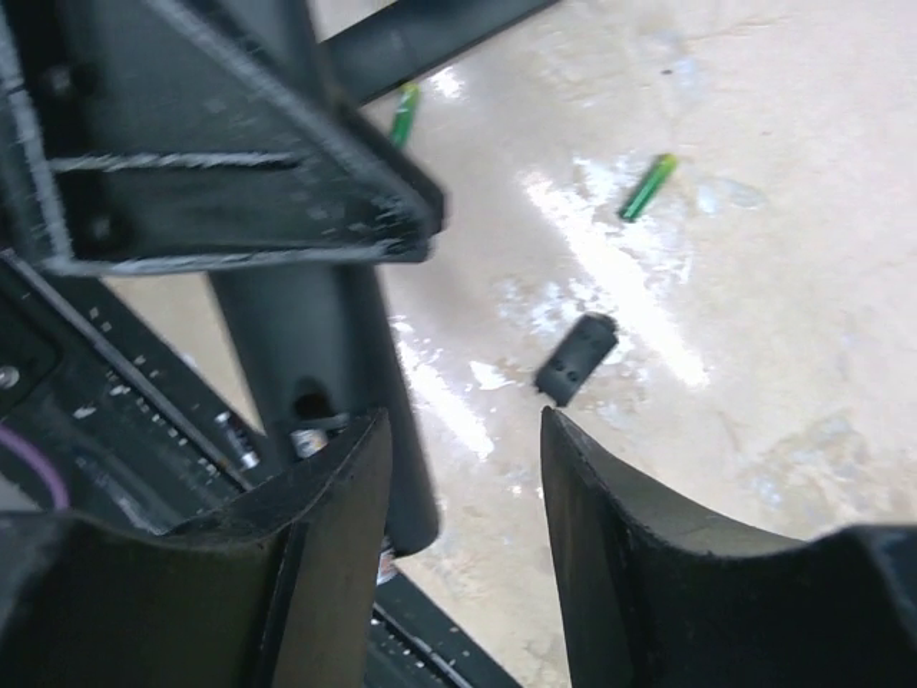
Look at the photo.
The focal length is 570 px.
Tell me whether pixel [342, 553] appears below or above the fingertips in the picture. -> below
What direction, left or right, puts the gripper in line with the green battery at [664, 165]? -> right
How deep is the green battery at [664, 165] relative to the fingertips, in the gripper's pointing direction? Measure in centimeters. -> approx. 20.8 centimeters
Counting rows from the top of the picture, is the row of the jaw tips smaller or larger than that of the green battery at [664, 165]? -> larger
